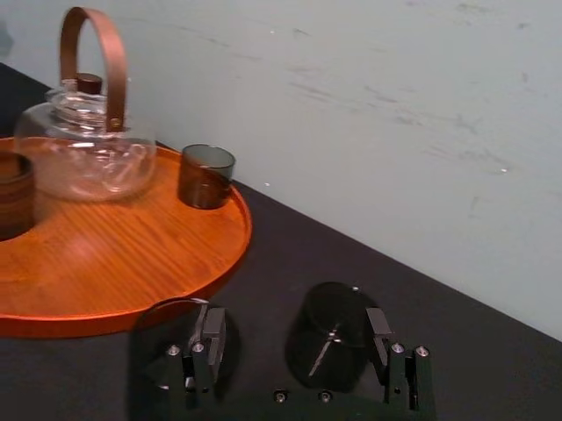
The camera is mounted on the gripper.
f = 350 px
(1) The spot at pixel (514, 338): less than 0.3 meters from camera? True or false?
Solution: False
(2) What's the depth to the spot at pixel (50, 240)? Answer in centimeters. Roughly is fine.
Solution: 32 centimeters
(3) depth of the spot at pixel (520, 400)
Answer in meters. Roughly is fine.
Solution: 0.30 meters
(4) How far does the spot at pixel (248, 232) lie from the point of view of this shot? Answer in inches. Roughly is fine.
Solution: 15 inches
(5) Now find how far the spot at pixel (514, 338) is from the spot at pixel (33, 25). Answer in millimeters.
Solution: 898 millimeters
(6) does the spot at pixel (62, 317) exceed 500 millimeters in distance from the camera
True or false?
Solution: False
